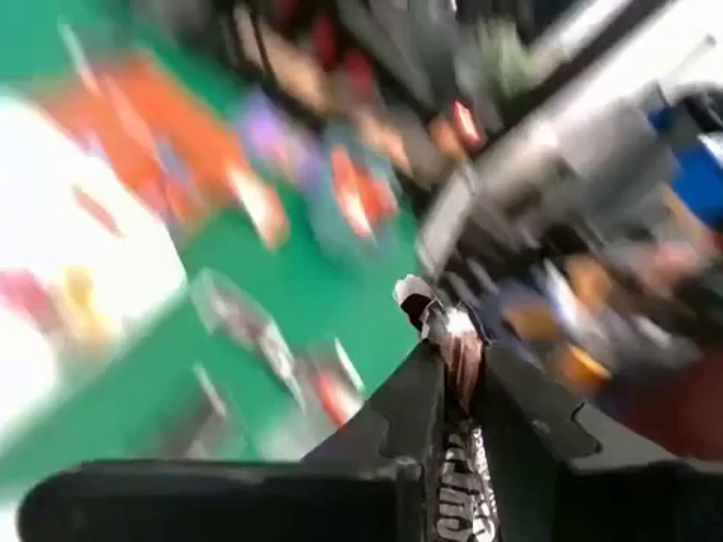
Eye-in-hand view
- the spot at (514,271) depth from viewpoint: 83.7 cm.
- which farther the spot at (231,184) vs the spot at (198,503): The spot at (231,184).
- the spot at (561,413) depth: 6.6 cm.
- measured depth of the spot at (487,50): 99.4 cm.
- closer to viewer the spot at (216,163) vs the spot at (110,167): The spot at (110,167).
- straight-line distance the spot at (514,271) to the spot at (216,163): 53.8 cm.
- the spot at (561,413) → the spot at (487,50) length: 106.9 cm.
